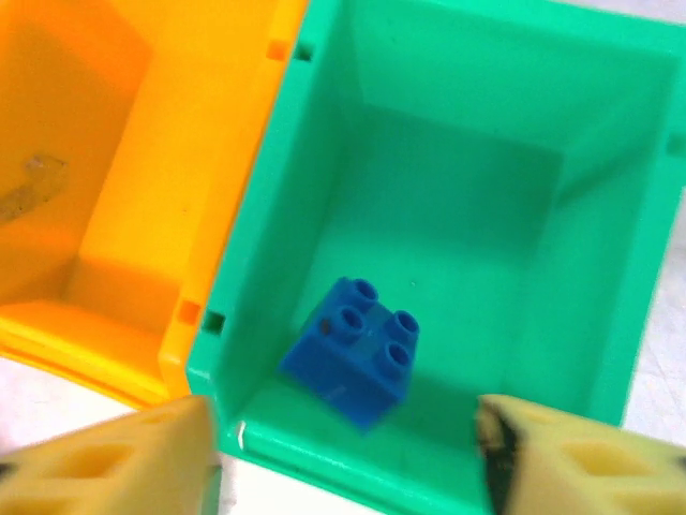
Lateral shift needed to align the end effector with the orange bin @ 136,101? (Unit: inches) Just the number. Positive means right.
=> -4.3
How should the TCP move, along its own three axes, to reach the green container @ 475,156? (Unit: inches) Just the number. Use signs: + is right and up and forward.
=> 2.4, 1.1, 5.1
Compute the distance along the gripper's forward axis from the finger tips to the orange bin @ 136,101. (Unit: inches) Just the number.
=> 6.7
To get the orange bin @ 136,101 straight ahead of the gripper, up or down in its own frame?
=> up
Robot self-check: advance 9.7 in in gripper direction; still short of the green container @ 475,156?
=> no
